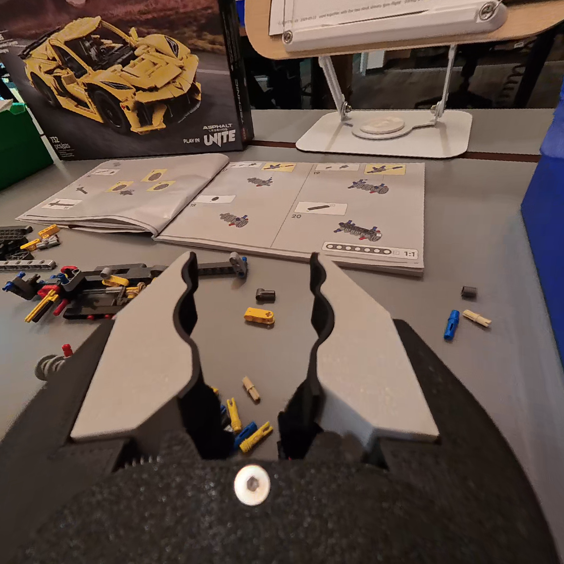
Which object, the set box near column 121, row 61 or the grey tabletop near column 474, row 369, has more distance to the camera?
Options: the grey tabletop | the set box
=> the set box
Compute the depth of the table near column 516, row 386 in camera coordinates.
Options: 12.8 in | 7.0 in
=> 7.0 in
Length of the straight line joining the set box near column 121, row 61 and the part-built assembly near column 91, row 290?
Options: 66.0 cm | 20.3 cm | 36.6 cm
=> 36.6 cm
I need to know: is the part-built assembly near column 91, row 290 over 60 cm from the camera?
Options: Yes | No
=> No
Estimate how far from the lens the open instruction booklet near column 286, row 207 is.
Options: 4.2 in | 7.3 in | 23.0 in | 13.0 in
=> 13.0 in
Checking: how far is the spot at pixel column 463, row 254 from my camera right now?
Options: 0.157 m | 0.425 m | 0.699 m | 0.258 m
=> 0.258 m
